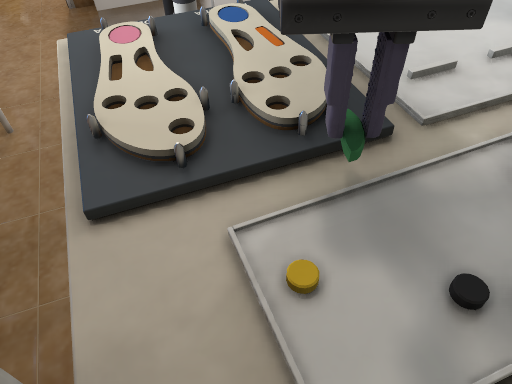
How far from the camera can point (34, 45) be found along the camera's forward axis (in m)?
2.267

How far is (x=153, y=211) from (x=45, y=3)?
3.010m

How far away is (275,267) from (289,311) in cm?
3.4

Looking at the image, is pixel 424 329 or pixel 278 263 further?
pixel 278 263

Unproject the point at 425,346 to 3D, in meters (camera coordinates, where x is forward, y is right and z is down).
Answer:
(0.235, 0.101, 0.092)

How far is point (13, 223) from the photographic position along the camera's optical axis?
1363 mm

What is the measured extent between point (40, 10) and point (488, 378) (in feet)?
10.265

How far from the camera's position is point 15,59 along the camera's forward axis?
2.161m

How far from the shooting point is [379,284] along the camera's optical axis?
0.264m

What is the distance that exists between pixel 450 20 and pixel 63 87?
40.5 cm

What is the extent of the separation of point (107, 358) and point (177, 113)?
0.214 metres

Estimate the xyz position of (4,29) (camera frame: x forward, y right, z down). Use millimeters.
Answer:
(2424, -1540, -995)

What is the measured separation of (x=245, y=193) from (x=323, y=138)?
88mm

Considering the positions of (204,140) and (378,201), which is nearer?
(378,201)

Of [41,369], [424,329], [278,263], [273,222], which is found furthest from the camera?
[41,369]

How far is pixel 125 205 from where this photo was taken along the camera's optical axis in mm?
315

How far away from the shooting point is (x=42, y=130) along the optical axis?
1.718 meters

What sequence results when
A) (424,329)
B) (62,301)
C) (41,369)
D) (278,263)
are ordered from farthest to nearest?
(62,301) > (41,369) > (278,263) > (424,329)

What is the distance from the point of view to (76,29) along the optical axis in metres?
2.392

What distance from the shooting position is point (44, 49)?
2.229 metres

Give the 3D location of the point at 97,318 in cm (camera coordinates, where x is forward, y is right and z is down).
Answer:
(25.9, -10.4, 8.3)

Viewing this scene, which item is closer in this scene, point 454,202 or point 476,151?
point 454,202

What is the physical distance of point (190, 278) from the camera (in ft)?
0.910
